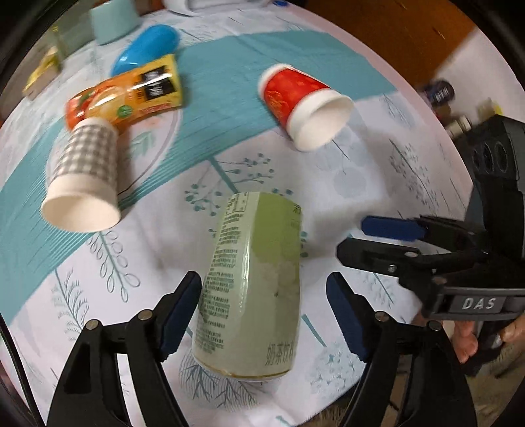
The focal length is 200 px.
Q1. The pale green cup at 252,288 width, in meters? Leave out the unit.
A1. 0.053

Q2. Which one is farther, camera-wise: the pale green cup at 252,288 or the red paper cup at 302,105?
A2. red paper cup

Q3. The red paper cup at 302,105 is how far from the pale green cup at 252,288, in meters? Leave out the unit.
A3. 0.139

